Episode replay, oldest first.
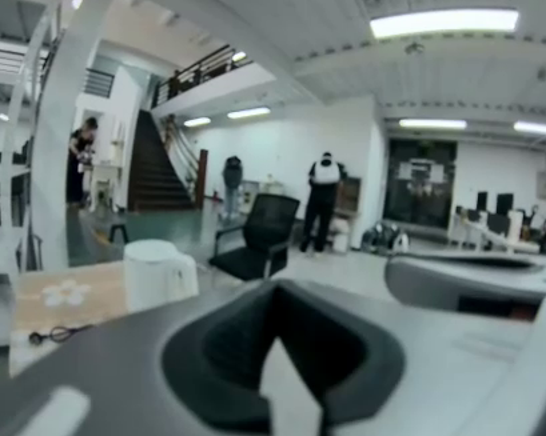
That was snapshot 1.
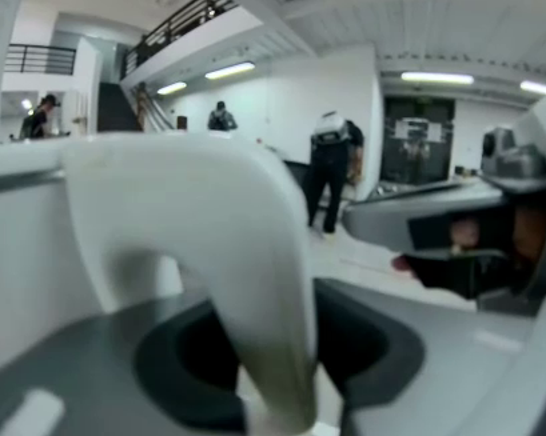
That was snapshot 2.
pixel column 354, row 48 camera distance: 2.3 m
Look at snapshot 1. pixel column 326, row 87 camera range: 2.9 m
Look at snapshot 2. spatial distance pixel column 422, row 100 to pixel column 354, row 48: 3.0 m
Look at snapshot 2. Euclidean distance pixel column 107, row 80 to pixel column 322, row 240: 7.2 m
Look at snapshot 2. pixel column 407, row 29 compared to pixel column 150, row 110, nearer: pixel column 407, row 29
